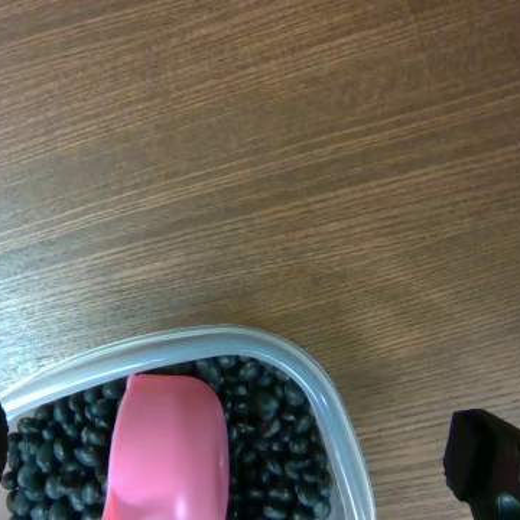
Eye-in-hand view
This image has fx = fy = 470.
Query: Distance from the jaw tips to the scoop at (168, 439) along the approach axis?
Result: roughly 54 mm
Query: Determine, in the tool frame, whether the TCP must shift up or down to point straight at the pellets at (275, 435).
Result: down
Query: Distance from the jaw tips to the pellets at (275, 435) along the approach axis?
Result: roughly 83 mm
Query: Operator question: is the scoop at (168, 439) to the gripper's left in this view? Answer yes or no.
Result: yes
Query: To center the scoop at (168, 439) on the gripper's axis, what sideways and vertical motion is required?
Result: 24 mm to the left, 58 mm down
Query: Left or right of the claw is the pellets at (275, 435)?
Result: right
